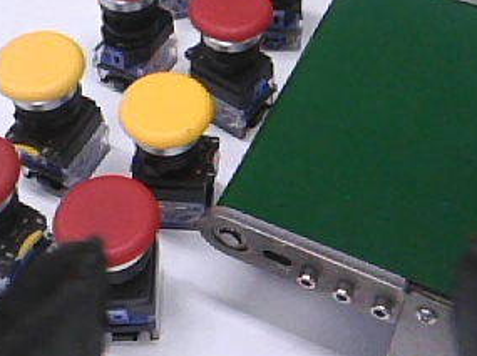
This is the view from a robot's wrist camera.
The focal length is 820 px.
(1) Which side border of the image, left or right, has more space between it and the yellow button seen at [166, 111]?
Solution: Right
(2) Does the yellow button seen at [166, 111] lie within pixel columns 0 to width / 2?
Solution: Yes
